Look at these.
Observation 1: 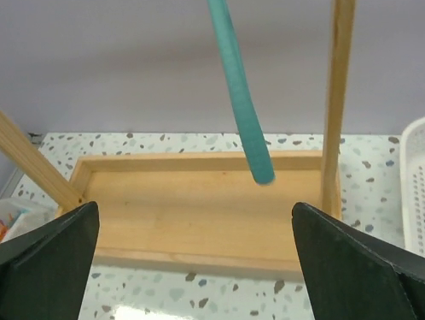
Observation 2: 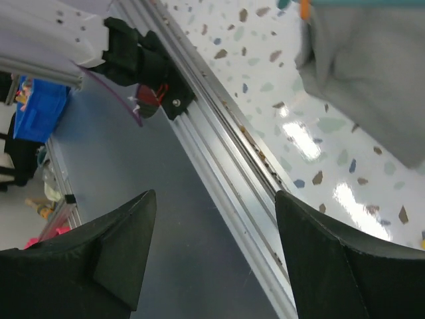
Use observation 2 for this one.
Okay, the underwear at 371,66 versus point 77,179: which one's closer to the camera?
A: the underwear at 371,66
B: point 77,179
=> A
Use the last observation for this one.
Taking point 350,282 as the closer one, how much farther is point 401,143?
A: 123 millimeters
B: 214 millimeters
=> B
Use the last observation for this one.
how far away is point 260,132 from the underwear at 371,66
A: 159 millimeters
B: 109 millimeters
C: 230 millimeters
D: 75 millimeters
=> A
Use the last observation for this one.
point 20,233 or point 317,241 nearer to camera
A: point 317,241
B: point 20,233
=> A
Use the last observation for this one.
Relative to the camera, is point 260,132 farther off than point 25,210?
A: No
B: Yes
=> A
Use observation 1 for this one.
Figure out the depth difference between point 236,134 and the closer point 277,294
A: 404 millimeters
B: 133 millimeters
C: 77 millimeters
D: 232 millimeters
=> D
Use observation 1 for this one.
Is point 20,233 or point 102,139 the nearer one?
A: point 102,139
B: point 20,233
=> B
